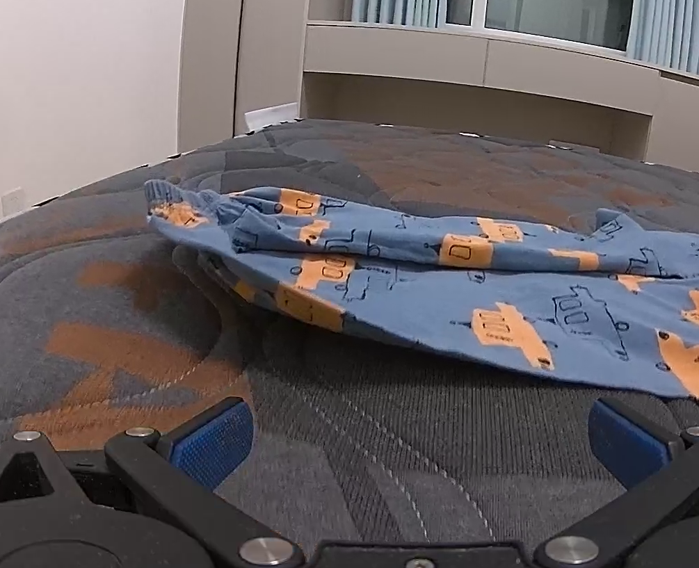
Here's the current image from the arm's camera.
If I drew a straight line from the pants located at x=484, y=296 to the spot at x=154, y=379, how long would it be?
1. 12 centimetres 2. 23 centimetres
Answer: 2
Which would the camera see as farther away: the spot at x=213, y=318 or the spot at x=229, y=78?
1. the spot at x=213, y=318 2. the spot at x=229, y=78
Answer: 2
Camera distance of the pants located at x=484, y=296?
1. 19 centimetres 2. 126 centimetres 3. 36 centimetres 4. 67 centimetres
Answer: 3
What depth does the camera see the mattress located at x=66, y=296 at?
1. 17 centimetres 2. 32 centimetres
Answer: 2
